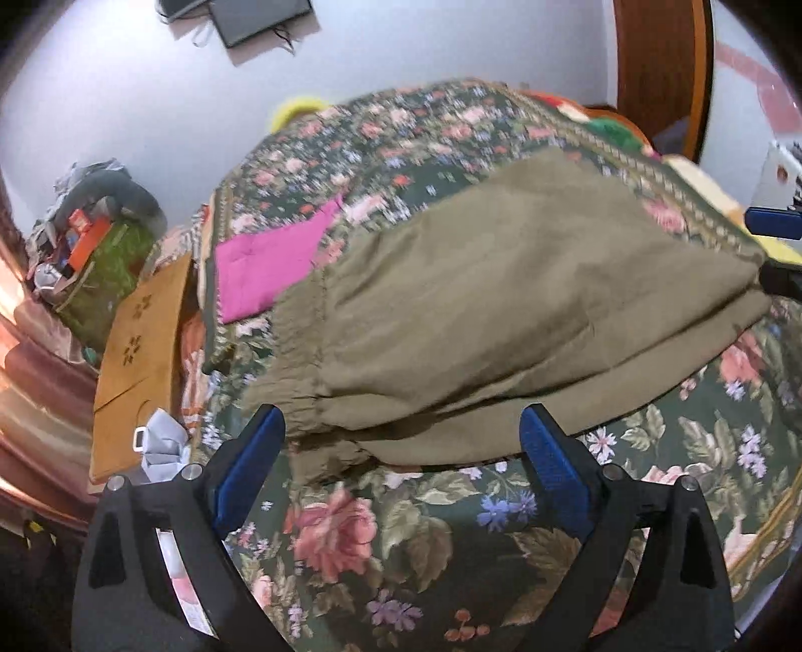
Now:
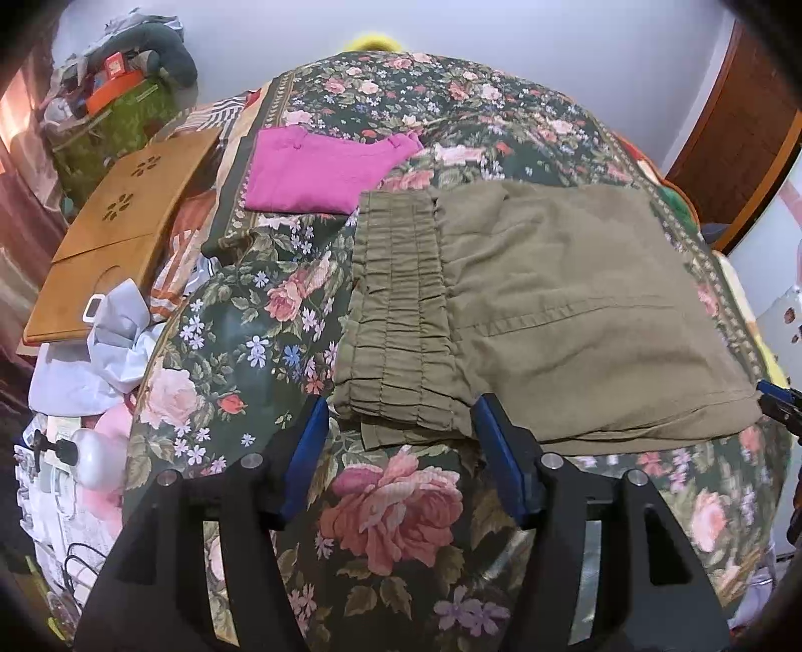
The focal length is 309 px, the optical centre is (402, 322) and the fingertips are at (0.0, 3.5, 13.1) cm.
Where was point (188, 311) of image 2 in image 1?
[203, 422]
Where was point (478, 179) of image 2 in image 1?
[382, 226]
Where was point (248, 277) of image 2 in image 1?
[239, 381]
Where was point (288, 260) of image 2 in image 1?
[266, 356]
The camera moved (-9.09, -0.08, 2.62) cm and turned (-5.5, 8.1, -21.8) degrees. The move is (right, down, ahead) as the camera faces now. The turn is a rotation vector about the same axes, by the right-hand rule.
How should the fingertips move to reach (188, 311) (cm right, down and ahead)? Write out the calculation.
Match in image 1: (203, 422)
Lens distortion: too large to triangulate
Depth ≈ 21.8 cm
Right of the camera ≈ -18.3 cm
Down from the camera ≈ -1.0 cm
From the fingertips = (right, down, depth) − fingertips = (-18.3, -1.0, 21.8) − (0.0, 3.5, 13.1) = (-18.3, -4.5, 8.7) cm
Would the fingertips close on that exact spot? no
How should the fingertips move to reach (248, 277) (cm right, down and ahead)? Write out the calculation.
Match in image 1: (239, 381)
Lens distortion: too large to triangulate
Depth ≈ 25.7 cm
Right of the camera ≈ -14.2 cm
Down from the camera ≈ -4.2 cm
From the fingertips = (right, down, depth) − fingertips = (-14.2, -4.2, 25.7) − (0.0, 3.5, 13.1) = (-14.2, -7.7, 12.6) cm
Would the fingertips close on that exact spot? no
